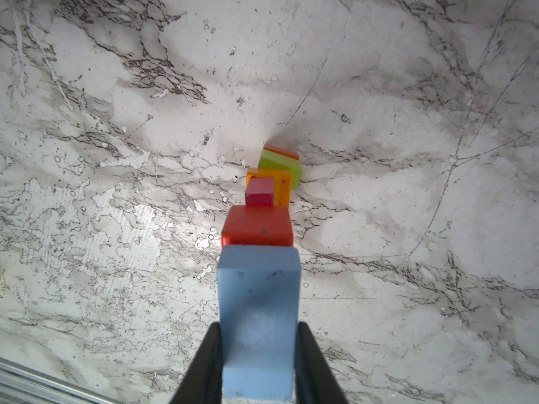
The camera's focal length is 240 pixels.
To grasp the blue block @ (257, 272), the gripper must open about 2.7 centimetres.
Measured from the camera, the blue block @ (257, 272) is 7.8 centimetres away.
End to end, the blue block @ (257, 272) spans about 5.7 centimetres.
